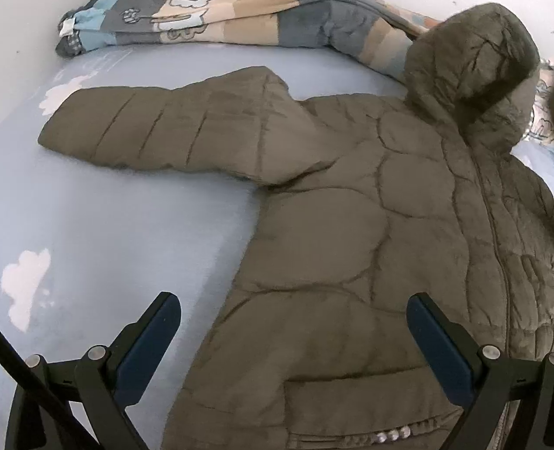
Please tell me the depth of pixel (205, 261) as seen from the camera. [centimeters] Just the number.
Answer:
20.3
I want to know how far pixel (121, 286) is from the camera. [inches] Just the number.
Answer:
7.2
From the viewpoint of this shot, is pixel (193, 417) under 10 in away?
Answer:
yep
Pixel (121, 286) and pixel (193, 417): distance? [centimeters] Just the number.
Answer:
11.2
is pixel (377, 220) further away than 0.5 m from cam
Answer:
nope
